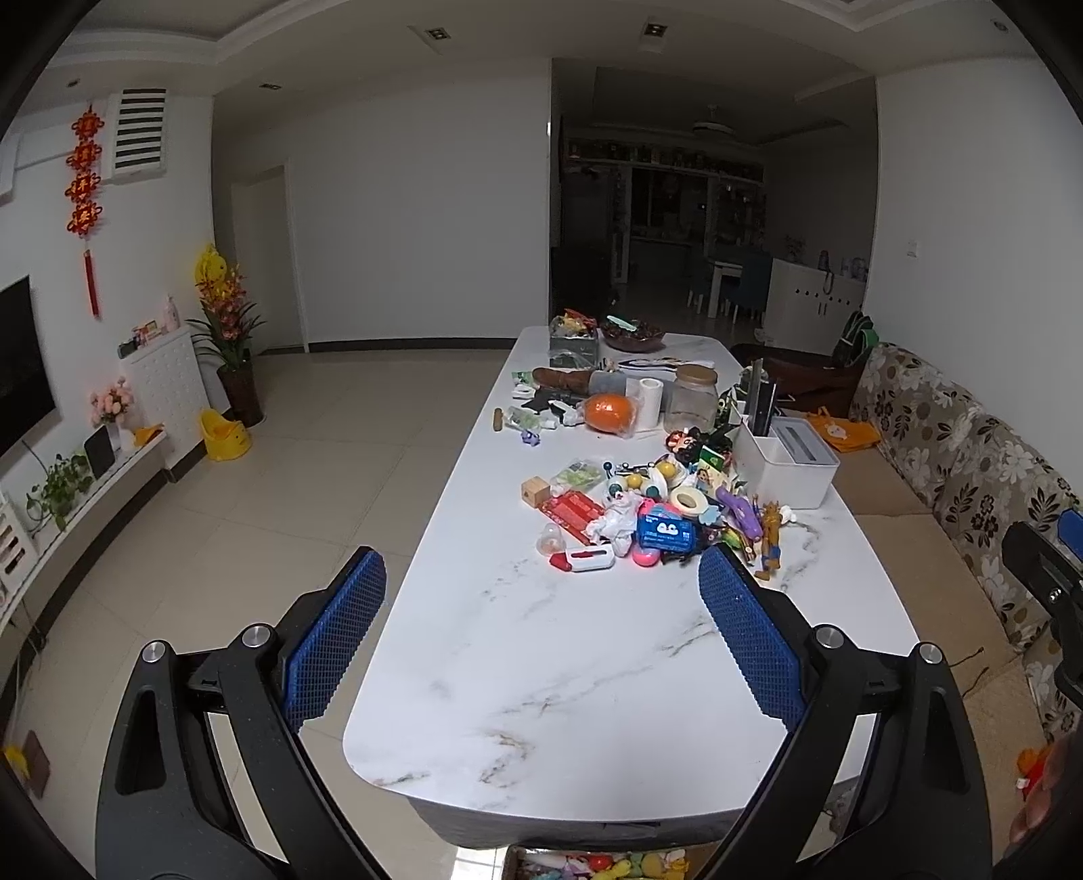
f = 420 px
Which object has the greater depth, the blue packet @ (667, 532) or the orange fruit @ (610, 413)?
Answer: The orange fruit is the more distant one.
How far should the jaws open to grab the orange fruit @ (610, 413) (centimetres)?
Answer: Probably around 12 centimetres.
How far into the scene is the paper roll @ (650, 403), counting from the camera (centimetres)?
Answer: Its depth is about 90 centimetres.
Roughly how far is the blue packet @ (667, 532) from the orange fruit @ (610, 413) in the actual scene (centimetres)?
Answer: Just about 37 centimetres.
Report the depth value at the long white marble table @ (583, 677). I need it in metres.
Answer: Close to 0.43 metres.
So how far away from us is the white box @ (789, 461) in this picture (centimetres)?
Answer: Somewhere near 64 centimetres.
